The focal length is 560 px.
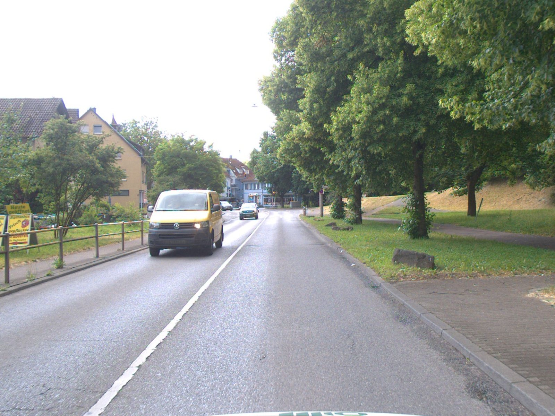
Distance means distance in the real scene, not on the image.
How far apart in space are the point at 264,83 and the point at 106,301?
85.1ft

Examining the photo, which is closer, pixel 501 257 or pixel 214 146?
pixel 501 257

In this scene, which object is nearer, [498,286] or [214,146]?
[498,286]

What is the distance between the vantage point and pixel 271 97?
3268cm

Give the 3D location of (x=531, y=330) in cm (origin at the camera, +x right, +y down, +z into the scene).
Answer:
(297, 136, 645)

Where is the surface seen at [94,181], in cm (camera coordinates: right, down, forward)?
(-729, -100, 2250)

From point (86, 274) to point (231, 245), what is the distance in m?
8.08

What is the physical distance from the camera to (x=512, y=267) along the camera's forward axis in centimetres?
1152

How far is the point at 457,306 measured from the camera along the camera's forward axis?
807cm

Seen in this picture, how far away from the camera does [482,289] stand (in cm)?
929

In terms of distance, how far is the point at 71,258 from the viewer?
51.9ft

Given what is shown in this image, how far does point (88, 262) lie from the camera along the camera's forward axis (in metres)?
14.5

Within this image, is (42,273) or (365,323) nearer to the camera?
(365,323)

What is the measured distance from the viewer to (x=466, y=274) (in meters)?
10.8

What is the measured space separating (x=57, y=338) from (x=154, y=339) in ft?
3.71

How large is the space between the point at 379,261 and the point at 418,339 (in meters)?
6.52

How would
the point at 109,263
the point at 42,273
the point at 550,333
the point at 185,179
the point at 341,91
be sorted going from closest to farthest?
the point at 550,333 < the point at 42,273 < the point at 109,263 < the point at 341,91 < the point at 185,179

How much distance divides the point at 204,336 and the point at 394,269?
6.13 meters

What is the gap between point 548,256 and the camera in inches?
522

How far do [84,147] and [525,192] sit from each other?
46.6 m

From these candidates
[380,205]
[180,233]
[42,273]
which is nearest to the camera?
[42,273]

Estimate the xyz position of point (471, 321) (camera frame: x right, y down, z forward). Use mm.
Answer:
(2474, 1373, 7059)

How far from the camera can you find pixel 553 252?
46.4ft
